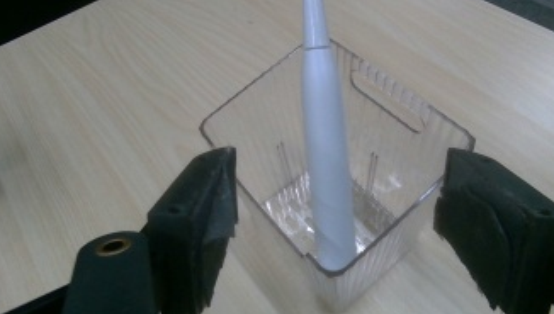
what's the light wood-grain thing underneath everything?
A table top.
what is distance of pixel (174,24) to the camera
The z-distance from the camera to pixel (174,24) is 435 mm.
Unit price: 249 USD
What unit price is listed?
The listed unit price is 249 USD.
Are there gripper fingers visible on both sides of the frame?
Yes, there's a dark finger on the left and another on the right.
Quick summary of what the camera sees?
A clear plastic container with a long white object standing in it sits on a light wood-grain table, between two dark gripper fingers.
